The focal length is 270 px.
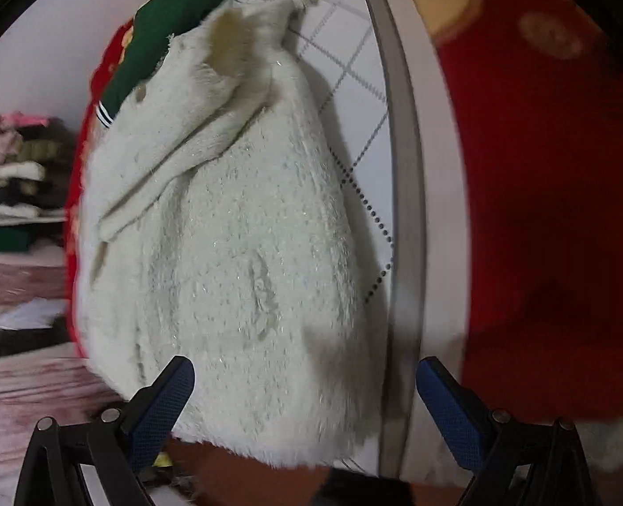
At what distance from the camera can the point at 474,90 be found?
0.12m

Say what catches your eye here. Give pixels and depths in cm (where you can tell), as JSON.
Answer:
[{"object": "green garment", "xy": [160, 37]}, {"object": "fluffy white garment", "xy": [235, 253], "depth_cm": 21.0}]

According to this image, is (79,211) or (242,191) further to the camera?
(79,211)

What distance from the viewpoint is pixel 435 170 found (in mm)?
139

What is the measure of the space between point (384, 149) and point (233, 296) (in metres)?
0.15

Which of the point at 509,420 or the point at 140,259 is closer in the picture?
the point at 509,420

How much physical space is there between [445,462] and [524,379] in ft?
0.24

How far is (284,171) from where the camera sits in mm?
190

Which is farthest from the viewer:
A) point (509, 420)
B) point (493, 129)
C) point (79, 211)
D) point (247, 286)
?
point (79, 211)

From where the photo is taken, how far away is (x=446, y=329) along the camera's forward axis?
13.3 centimetres

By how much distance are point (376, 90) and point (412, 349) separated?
0.17 meters

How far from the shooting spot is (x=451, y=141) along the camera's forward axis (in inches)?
5.24

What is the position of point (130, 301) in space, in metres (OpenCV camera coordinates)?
(-0.259, 0.063, 0.318)

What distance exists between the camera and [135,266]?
0.32 m

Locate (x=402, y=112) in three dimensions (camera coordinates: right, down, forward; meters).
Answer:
(0.058, -0.091, 0.149)

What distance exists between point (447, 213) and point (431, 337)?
0.07 meters

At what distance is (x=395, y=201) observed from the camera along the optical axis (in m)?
0.15

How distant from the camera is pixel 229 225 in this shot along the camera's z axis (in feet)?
0.71
